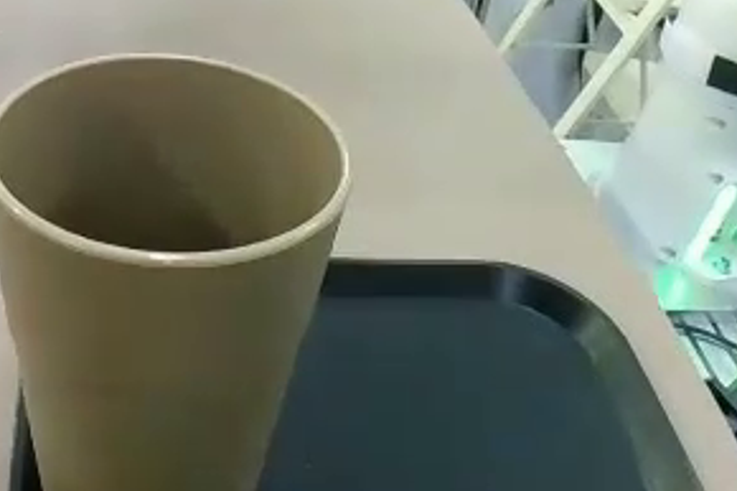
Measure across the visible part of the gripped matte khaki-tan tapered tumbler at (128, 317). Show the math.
Real size: about 7.3 cm
Opposite edges: (0, 279), (290, 367)
Size in the image = sqrt((290 - 0)^2 + (367 - 279)^2) = 303 px
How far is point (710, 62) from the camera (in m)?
0.631
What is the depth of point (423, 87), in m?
0.592
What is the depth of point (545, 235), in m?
0.483
